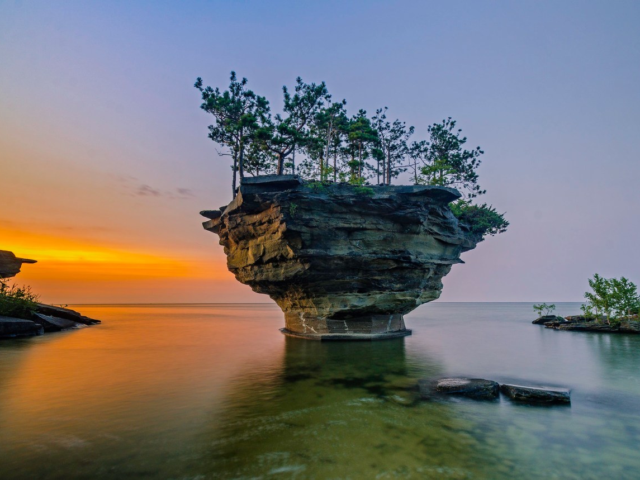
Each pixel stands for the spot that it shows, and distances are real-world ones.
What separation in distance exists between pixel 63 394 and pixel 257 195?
11.9 metres

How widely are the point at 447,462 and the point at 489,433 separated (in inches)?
75.8

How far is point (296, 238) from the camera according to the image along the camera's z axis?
1836cm

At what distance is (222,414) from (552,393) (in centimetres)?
948

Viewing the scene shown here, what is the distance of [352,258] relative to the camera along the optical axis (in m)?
19.0

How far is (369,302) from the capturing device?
20.8 metres

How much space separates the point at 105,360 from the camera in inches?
647

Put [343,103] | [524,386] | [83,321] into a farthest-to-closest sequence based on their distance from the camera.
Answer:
[83,321]
[343,103]
[524,386]

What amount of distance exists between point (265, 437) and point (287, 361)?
346 inches

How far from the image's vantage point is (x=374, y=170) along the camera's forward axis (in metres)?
29.3

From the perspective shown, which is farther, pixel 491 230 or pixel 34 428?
pixel 491 230

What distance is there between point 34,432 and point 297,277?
1378 cm

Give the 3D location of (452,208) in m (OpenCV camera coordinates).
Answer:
(10.56, -2.51, 23.98)

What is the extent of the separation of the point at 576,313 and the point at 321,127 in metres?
82.3

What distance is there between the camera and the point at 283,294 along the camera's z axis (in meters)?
23.5

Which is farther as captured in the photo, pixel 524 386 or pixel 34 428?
pixel 524 386

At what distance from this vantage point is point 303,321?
23.3 meters

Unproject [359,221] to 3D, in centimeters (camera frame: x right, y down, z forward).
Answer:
(249, -119, 1890)

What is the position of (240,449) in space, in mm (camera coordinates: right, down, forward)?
(-1563, 4122, 6097)

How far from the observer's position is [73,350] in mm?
18956

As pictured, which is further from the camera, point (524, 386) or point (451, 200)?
point (451, 200)

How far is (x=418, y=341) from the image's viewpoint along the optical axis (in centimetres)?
2273

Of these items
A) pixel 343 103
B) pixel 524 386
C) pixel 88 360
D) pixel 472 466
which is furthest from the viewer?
pixel 343 103
